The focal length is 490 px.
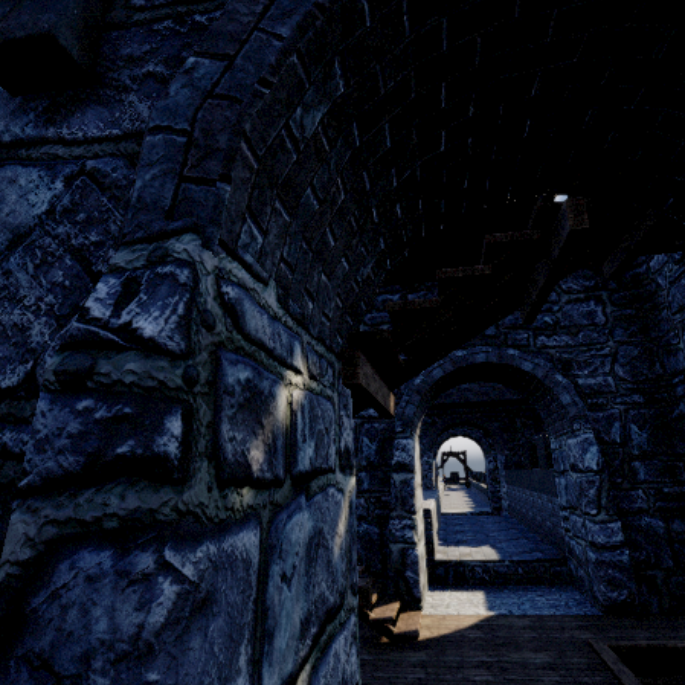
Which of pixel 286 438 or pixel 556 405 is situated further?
pixel 556 405

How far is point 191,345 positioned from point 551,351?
868cm

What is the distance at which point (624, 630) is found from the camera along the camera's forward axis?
22.5ft

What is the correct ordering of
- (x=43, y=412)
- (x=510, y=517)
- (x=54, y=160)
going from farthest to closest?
(x=510, y=517), (x=54, y=160), (x=43, y=412)

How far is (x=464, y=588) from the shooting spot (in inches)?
387

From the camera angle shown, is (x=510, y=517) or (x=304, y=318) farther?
(x=510, y=517)

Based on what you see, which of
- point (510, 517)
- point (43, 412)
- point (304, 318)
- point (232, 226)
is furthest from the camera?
point (510, 517)

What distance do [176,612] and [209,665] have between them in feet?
0.68

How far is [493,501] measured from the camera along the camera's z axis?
86.8 ft

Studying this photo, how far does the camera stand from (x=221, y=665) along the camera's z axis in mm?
1271

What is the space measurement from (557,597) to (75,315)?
988 cm

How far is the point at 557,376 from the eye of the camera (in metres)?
8.61

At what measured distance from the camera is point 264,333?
67.5 inches

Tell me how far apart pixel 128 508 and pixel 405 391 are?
832 centimetres

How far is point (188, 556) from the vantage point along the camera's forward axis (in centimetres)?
117

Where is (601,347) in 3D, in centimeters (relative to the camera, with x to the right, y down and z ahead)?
(473, 7, 866)

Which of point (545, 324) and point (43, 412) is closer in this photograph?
point (43, 412)

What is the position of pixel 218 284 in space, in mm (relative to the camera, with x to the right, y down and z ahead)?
(-350, -170, 1409)

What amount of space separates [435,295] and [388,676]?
619 centimetres

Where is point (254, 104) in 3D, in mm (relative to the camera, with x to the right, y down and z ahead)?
(-263, -719, 1446)

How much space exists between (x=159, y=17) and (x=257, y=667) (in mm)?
2138

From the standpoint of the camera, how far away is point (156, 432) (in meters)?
1.14

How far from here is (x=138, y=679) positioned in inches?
40.5
